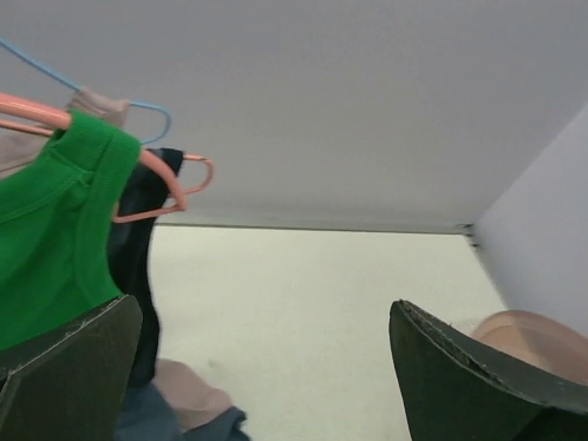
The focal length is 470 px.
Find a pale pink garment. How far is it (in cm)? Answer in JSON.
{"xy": [198, 402], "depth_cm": 56.6}
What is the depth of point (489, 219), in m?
1.04
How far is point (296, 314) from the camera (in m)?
0.77
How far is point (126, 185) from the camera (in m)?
0.33
